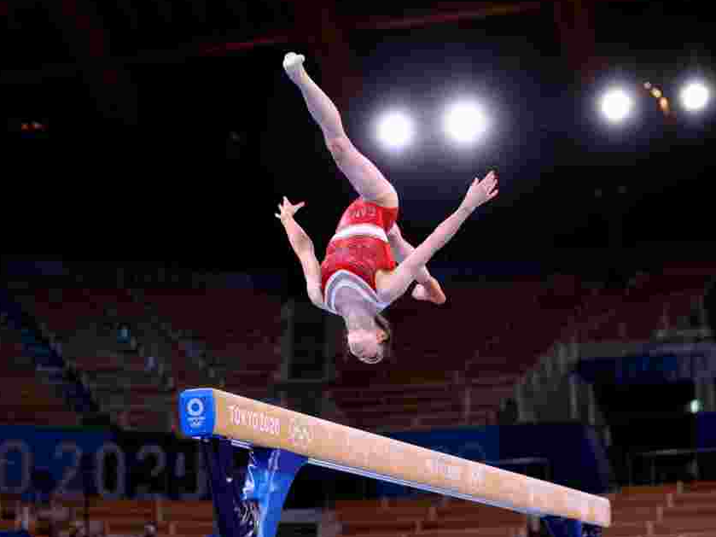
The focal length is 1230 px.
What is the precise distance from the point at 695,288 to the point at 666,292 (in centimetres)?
58

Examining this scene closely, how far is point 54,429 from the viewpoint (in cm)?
1702

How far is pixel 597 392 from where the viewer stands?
64.6 ft

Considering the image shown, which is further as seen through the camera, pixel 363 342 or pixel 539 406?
pixel 539 406

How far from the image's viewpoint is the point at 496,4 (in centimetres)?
1796

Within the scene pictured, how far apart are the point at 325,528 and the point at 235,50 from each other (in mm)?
7528

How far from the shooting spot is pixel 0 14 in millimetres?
19077

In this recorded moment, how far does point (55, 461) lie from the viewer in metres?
16.9

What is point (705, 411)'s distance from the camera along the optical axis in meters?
16.7

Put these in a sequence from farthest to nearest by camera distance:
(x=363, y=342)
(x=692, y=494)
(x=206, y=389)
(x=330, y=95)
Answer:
(x=330, y=95) > (x=692, y=494) > (x=363, y=342) > (x=206, y=389)

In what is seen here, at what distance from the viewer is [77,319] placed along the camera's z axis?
20640mm

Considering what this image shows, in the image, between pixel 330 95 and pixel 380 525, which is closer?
pixel 380 525

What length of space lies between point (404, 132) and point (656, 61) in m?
4.08

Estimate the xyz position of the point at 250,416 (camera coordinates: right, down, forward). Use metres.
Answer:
(-0.51, 0.70, 5.79)

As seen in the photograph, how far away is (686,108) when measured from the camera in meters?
19.7

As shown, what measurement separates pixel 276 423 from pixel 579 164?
15031mm

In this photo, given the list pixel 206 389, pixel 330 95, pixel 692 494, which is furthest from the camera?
pixel 330 95

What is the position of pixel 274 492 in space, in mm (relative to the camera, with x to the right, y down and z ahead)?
(-416, 1111, 6105)

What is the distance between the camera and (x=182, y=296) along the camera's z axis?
22.7m

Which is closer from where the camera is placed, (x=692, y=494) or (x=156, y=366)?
(x=692, y=494)

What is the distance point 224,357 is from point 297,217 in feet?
10.1

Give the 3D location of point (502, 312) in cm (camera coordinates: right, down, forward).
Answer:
(260, 80, 2213)

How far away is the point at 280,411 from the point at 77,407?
524 inches
